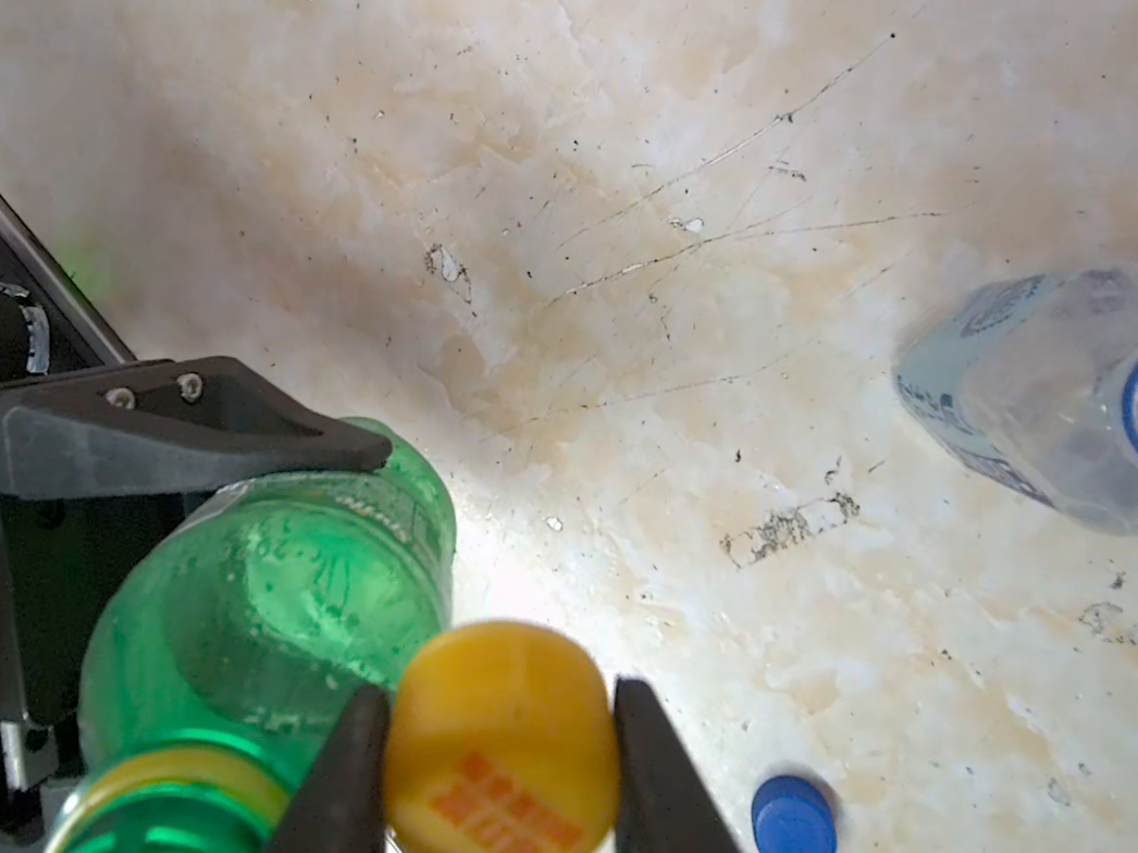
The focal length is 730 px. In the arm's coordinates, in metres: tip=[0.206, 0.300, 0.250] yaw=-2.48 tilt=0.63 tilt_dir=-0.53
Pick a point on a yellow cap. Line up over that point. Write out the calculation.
Yellow cap: pixel (499, 790)
Where the gripper would land: (507, 737)
Gap right in the picture ≈ 0.002 m
Gap up in the picture ≈ 0.000 m
Picture right, in the arm's axes = (cos(yaw), sin(yaw)) = (cos(-2.48), sin(-2.48)) = (-0.789, -0.614)
Picture up, in the arm's axes = (-sin(yaw), cos(yaw)) = (0.614, -0.789)
Move = gap right × picture right + gap up × picture up = 0.002 × (-0.789, -0.614) + 0.000 × (0.614, -0.789) = (-0.002, -0.001) m
Goal = tip + move = (0.206, 0.300) + (-0.002, -0.001) = (0.204, 0.299) m
Length of the move = √((-0.002)² + (-0.001)²) = 0.002 m
Lined up before moving (within 0.02 m)? 0.002 < 0.02, so yes
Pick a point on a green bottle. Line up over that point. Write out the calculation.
Green bottle: pixel (289, 600)
Where the gripper would land: (507, 737)
Gap right in the picture ≈ -0.043 m
Gap up in the picture ≈ 0.010 m
Picture right, in the arm's axes = (cos(yaw), sin(yaw)) = (cos(-2.48), sin(-2.48)) = (-0.789, -0.614)
Picture up, in the arm's axes = (-sin(yaw), cos(yaw)) = (0.614, -0.789)
Move = gap right × picture right + gap up × picture up = -0.043 × (-0.789, -0.614) + 0.010 × (0.614, -0.789) = (0.040, 0.019) m
Goal = tip + move = (0.206, 0.300) + (0.040, 0.019) = (0.246, 0.319) m
Length of the move = √(0.040² + 0.019²) = 0.044 m
Lined up before moving (within 0.02 m)? 0.044 ≥ 0.02, so no
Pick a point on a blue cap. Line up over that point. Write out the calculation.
Blue cap: pixel (790, 808)
Where the gripper would land: (507, 737)
Gap right in the picture ≈ 0.055 m
Gap up in the picture ≈ -0.107 m
Picture right, in the arm's axes = (cos(yaw), sin(yaw)) = (cos(-2.48), sin(-2.48)) = (-0.789, -0.614)
Picture up, in the arm's axes = (-sin(yaw), cos(yaw)) = (0.614, -0.789)
Move = gap right × picture right + gap up × picture up = 0.055 × (-0.789, -0.614) + (-0.107) × (0.614, -0.789) = (-0.109, 0.051) m
Goal = tip + move = (0.206, 0.300) + (-0.109, 0.051) = (0.097, 0.351) m
Length of the move = √((-0.109)² + 0.051²) = 0.120 m
Lined up before moving (within 0.02 m)? 0.120 ≥ 0.02, so no
